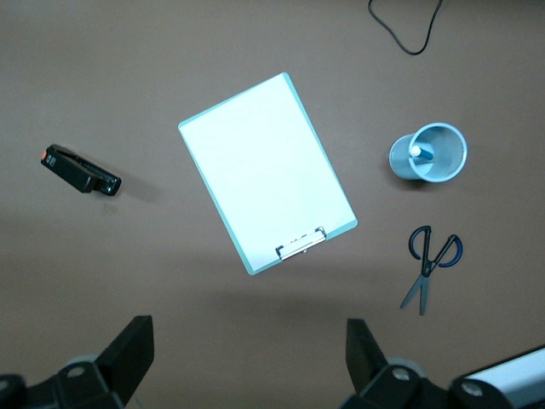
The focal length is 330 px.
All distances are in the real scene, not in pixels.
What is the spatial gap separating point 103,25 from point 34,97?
0.19m

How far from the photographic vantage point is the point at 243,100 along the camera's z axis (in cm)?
59.7

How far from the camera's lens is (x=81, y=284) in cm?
61.9

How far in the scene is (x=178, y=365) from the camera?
2.030 ft

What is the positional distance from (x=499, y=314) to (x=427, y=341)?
140 millimetres

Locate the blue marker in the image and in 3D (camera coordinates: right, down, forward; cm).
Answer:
(416,152), at (20.7, -7.7, 47.7)

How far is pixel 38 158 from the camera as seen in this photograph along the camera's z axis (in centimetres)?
61.2

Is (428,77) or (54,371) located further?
(54,371)

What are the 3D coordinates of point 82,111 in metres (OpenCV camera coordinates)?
(-0.357, -0.176, 0.607)

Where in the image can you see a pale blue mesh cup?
[443, 166]

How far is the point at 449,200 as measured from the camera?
23.42 inches

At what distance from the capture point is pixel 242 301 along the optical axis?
61.1 cm

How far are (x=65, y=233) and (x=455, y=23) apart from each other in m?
0.81

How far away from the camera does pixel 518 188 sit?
23.25 inches

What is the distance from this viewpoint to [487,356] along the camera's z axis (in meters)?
0.60

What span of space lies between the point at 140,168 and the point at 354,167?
1.288ft

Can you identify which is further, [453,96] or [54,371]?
[54,371]

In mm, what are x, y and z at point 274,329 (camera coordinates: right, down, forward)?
(0, 229, 611)
